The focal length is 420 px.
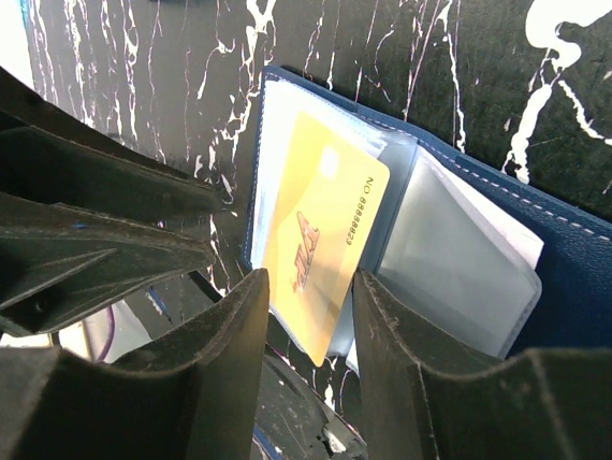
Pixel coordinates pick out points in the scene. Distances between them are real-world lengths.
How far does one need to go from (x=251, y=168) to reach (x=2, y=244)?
0.106 metres

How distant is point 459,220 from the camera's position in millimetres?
121

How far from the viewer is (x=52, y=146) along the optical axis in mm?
159

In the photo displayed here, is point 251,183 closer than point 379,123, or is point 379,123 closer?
point 379,123

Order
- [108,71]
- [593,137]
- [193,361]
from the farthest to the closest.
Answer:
[108,71], [593,137], [193,361]

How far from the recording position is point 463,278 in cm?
12.3

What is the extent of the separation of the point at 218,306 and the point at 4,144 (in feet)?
0.376

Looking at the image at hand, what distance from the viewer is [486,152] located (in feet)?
0.386

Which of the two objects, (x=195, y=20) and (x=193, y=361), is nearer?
(x=193, y=361)

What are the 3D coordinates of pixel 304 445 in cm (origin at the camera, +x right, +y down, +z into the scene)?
(-0.1, 12.4, 24.2)

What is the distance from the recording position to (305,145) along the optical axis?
0.154m

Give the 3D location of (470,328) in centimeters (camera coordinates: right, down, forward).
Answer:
(4.9, 2.9, 12.3)

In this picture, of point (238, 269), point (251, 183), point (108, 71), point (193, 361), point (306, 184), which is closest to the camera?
point (193, 361)

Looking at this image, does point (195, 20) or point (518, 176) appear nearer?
point (518, 176)

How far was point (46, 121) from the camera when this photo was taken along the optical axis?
0.526 ft

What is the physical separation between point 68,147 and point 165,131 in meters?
0.127

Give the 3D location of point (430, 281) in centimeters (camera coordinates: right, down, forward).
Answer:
(3.9, 1.6, 13.2)

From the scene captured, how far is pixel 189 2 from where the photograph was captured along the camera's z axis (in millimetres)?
224

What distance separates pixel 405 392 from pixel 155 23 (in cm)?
27.1

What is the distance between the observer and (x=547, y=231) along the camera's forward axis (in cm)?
10.6

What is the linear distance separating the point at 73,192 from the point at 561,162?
0.580 ft

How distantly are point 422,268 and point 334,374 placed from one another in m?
0.088

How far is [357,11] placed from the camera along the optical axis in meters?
0.141
